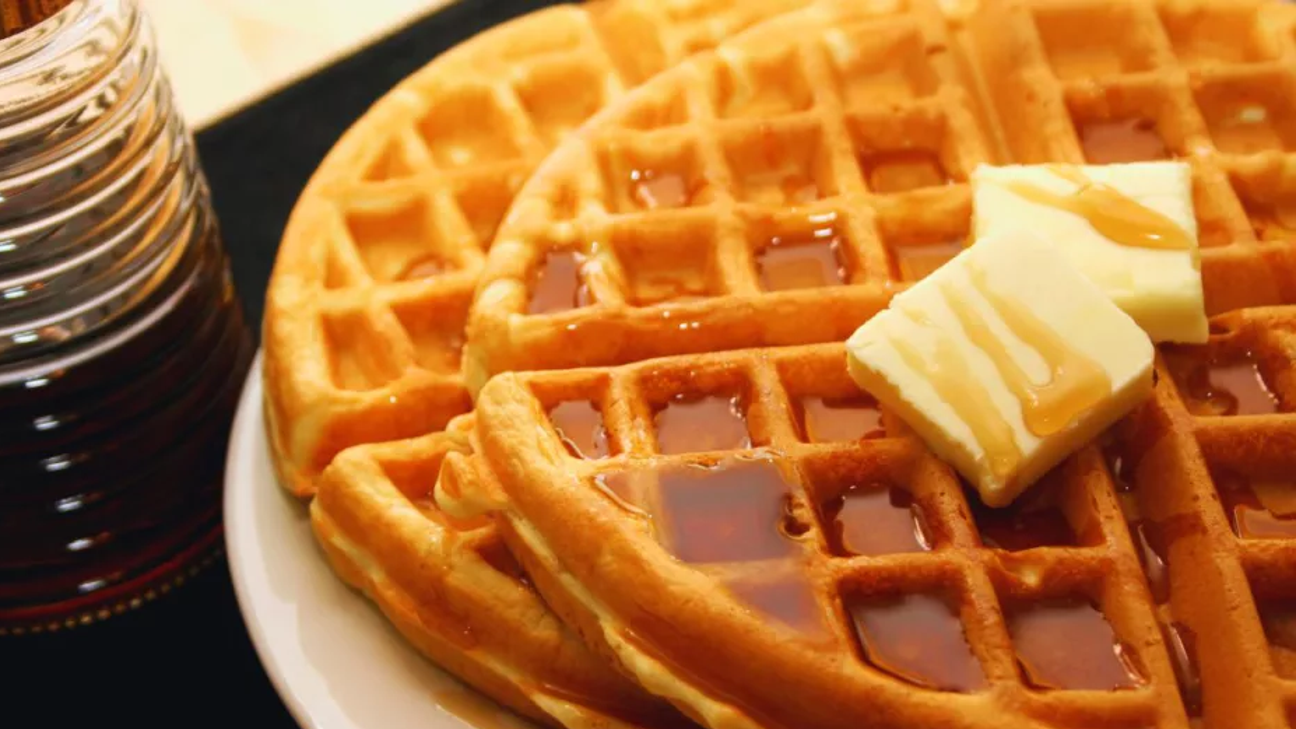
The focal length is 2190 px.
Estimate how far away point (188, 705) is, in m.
0.357
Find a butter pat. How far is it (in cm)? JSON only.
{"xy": [1003, 361], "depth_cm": 30.3}
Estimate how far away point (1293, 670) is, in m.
0.289
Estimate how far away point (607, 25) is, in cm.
40.0
